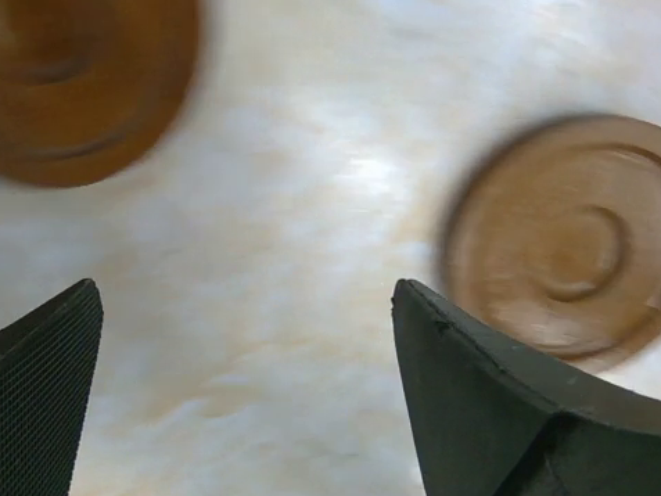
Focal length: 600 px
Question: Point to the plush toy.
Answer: not in this picture

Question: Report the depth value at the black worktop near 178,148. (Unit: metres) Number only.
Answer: not in frame

